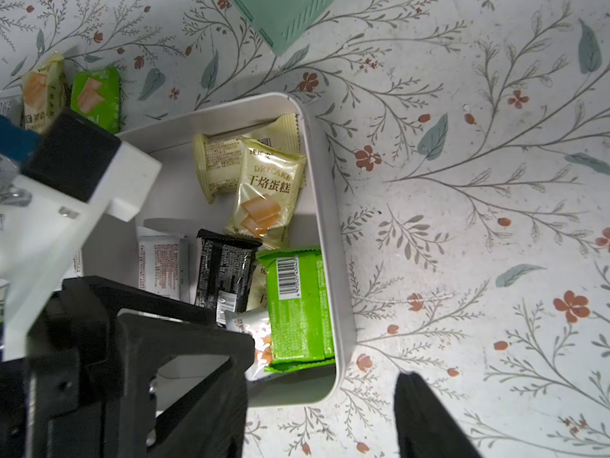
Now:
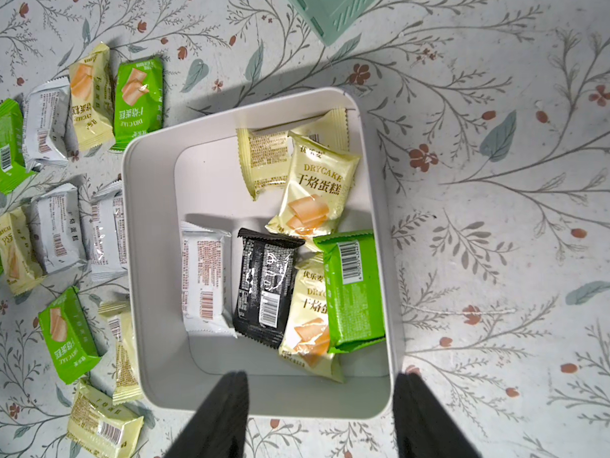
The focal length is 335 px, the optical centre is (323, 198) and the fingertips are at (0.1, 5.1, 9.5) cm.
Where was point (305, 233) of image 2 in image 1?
[259, 232]
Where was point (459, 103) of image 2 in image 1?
[398, 107]
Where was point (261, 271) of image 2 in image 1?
[218, 271]
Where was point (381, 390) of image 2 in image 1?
[329, 377]
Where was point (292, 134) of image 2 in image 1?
[241, 138]
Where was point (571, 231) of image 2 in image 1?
[498, 220]
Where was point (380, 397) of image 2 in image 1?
[327, 384]
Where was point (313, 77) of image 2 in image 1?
[266, 85]
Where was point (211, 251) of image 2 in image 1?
[167, 254]
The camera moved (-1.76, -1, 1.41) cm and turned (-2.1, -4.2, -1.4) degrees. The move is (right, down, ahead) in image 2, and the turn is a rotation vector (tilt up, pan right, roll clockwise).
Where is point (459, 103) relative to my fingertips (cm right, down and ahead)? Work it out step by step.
Same point in image 1: (398, 107)
Lens distortion: small
Without the rotation = (398, 107) rotated by (2.1, 4.2, 1.4) degrees = (428, 94)
Parallax in x = 428 - 459 = -31 px
Pixels from centre = 428 - 323 = 105 px
Depth = (focal length · move right - pixels from centre · move ahead) / parallax = (335 · (-1.76) - 105 · 1.41) / (-31) = (-589.6 - 148.05) / (-31) = -737.65 / (-31) = 23.8 cm
Right of the camera ≈ 9.7 cm
Down from the camera ≈ -6.3 cm
From the fingertips = (right, down, depth) - fingertips = (9.7, -6.3, 23.8) - (0.1, 5.1, 9.5) = (9.6, -11.4, 14.3) cm
Between the fingers? no
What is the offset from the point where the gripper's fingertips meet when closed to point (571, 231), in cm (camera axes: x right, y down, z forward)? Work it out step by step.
Same point in image 1: (498, 220)
Lens distortion: small
Without the rotation = (498, 220) rotated by (2.1, 4.2, 1.4) degrees = (530, 213)
Parallax in x = 530 - 571 = -41 px
Pixels from centre = 530 - 323 = 207 px
Depth = (focal length · move right - pixels from centre · move ahead) / parallax = (335 · (-1.76) - 207 · 1.41) / (-41) = (-589.6 - 291.87) / (-41) = -881.47 / (-41) = 21.5 cm
Right of the camera = (x - centre x) · depth / focal length = (571 - 323) · 21.5 / 335 = 15.9 cm
Down from the camera = (y - centre y) · depth / focal length = (231 - 198) · 21.5 / 335 = 2.1 cm
From the fingertips = (right, down, depth) - fingertips = (15.9, 2.1, 21.5) - (0.1, 5.1, 9.5) = (15.8, -3.0, 12.0) cm
Between the fingers? no
